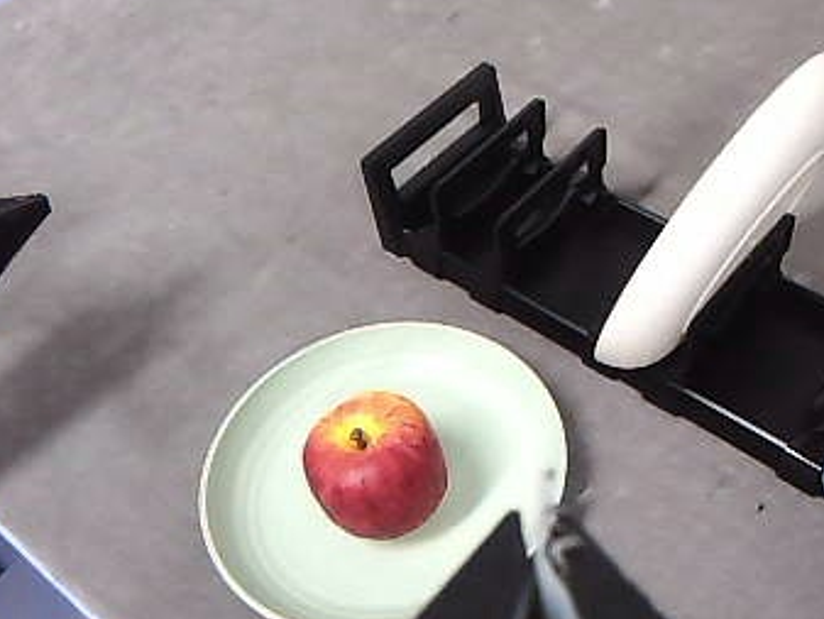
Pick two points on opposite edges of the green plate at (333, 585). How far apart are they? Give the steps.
Actual size ≈ 19.8 cm
Edge pixels: (228, 584), (519, 360)
Size in the image = sqrt((519 - 228)^2 + (584 - 360)^2) = 367 px
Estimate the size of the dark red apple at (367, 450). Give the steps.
Actual size ≈ 7.4 cm
Edge pixels: (343, 402), (408, 531)
Size in the image = sqrt((408 - 343)^2 + (531 - 402)^2) = 144 px
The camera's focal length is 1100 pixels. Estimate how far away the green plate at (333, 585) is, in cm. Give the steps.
Depth = focal length * actual size / size in the image = 1100 * 19.8 / 367 = 59.3 cm
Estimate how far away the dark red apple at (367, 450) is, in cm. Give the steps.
Depth = focal length * actual size / size in the image = 1100 * 7.4 / 144 = 56.5 cm
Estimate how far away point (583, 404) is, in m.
0.640
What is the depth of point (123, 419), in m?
0.653
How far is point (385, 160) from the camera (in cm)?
67.4
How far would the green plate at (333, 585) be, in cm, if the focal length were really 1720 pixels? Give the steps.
Depth = focal length * actual size / size in the image = 1720 * 19.8 / 367 = 92.8 cm
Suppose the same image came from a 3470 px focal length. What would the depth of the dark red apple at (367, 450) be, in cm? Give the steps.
Depth = focal length * actual size / size in the image = 3470 * 7.4 / 144 = 178.3 cm
